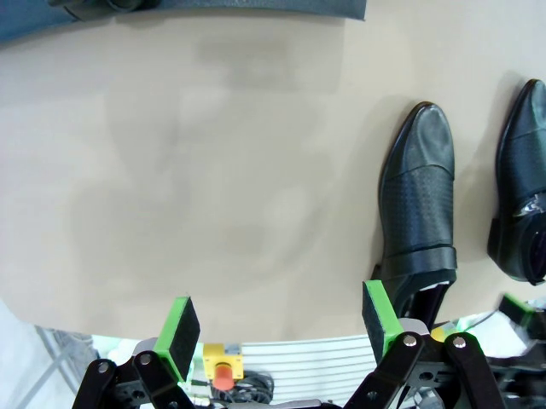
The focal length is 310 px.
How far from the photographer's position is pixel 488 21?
0.259 m

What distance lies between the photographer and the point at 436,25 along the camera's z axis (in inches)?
10.26

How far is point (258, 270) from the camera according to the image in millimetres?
351

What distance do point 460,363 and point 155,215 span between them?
30.1 cm

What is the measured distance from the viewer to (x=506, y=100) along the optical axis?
0.985ft

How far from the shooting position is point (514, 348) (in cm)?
52.6

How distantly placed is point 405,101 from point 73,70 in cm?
34.3

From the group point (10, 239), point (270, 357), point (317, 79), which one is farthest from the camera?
point (270, 357)

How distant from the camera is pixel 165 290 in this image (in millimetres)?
349

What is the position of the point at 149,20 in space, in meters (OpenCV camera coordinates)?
(-0.117, -0.176, 0.235)

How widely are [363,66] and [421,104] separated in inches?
2.80

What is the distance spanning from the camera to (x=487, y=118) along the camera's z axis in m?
0.308

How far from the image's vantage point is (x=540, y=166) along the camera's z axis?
27.8cm

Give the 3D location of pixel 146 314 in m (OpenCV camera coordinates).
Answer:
(-0.166, 0.136, 0.360)

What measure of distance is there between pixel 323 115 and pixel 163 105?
155 mm

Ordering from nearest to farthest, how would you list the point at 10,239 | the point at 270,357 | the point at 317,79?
1. the point at 317,79
2. the point at 10,239
3. the point at 270,357

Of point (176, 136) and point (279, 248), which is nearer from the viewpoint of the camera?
point (176, 136)

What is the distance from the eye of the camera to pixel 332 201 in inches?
12.88

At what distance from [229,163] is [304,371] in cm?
54.4

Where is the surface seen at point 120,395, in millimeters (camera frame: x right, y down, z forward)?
(-53, 65, 84)

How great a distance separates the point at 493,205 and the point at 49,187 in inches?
22.28

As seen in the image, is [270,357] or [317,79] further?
[270,357]

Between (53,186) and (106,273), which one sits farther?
(106,273)
